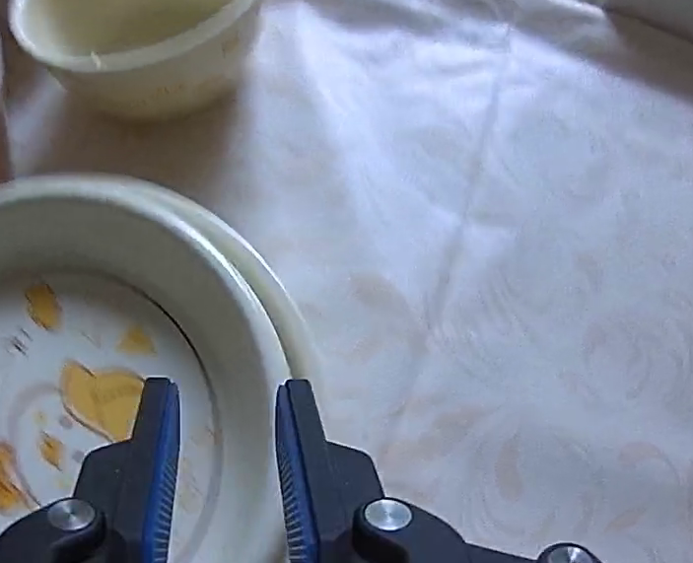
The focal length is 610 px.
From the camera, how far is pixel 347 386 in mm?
208

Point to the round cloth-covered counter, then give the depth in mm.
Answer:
[567, 265], 228 mm

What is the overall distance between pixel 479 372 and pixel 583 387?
40mm

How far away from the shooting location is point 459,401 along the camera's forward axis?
20.6cm

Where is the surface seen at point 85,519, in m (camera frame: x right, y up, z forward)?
(-0.034, -0.033, 0.071)

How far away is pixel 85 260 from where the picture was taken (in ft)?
0.651

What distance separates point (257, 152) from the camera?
0.249 m

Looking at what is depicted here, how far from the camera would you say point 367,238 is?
232mm

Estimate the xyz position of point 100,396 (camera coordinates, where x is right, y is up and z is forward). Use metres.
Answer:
(-0.080, -0.039, 0.186)

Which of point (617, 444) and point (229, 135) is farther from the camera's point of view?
point (229, 135)

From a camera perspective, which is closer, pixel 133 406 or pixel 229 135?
pixel 133 406

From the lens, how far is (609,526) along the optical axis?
187mm

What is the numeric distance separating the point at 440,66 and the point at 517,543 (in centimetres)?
20.3

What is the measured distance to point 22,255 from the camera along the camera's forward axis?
19.7 cm

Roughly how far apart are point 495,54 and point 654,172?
3.65 inches

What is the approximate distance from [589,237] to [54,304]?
20.7cm

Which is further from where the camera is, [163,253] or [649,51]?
[649,51]

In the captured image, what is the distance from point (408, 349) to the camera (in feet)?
0.702
